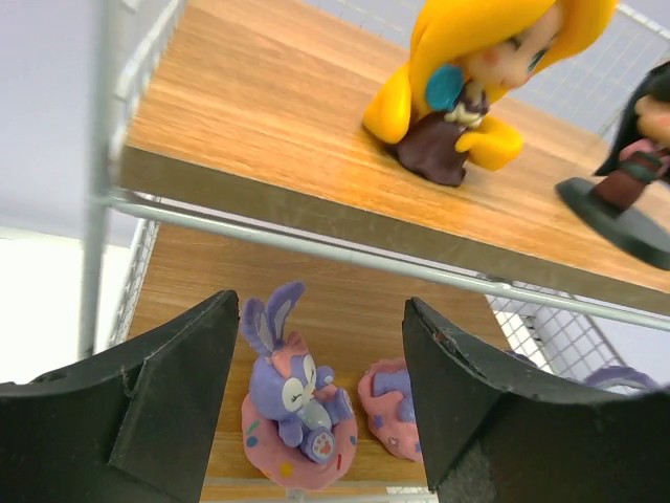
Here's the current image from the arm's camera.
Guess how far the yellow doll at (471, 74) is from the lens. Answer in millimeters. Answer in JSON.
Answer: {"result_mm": 91}
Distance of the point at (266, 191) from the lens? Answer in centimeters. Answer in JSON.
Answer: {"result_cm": 7.5}
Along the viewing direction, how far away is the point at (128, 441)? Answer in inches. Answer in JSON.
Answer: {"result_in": 2.9}
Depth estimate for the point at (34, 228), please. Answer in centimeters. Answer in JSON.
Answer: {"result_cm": 52.5}
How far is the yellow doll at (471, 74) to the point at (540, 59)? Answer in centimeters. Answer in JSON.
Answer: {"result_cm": 1.7}
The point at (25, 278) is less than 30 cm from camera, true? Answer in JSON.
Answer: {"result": false}
